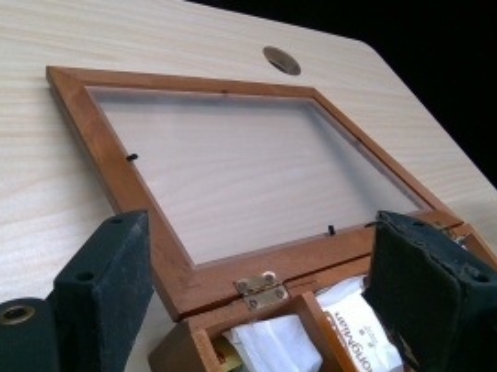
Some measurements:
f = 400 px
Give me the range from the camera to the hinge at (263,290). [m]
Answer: 0.182 m
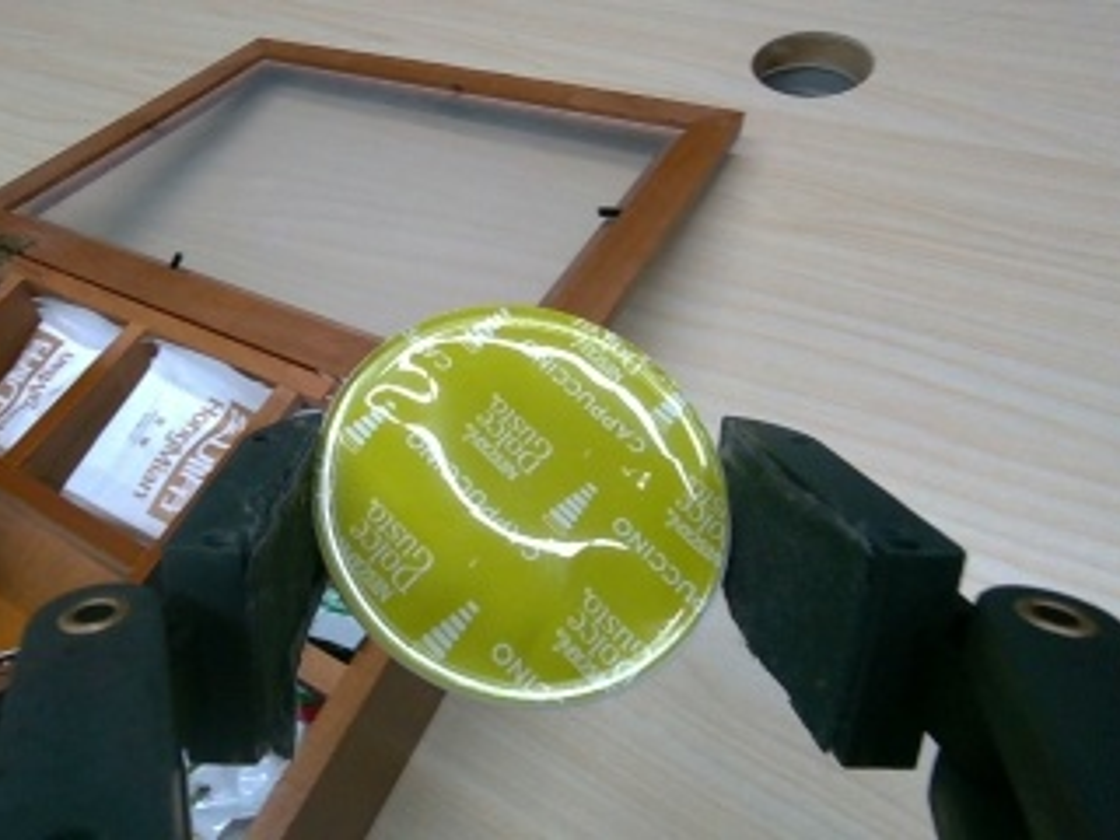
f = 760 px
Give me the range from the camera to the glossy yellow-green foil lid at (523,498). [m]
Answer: 0.085 m
